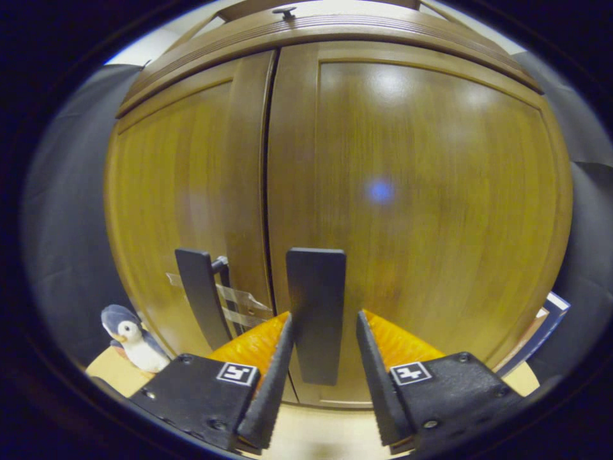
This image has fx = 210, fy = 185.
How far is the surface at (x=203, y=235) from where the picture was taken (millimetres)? The surface at (x=203, y=235) is at a depth of 152 mm.
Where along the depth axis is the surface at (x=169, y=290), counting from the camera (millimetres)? The distance from the camera to the surface at (x=169, y=290) is 184 mm.
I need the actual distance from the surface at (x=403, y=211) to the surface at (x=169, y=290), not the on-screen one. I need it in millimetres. Measured point to point, the surface at (x=403, y=211) and the surface at (x=169, y=290) are 247 mm apart.
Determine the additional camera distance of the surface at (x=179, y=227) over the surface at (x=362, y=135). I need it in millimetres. Measured from the camera, the surface at (x=179, y=227) sits behind the surface at (x=362, y=135) by 48 mm.
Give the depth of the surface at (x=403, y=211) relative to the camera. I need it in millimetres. The surface at (x=403, y=211) is at a depth of 115 mm.
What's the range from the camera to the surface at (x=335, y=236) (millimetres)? The surface at (x=335, y=236) is at a depth of 128 mm.
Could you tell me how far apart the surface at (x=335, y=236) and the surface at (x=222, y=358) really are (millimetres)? A straight line from the surface at (x=335, y=236) to the surface at (x=222, y=358) would be 107 mm long.
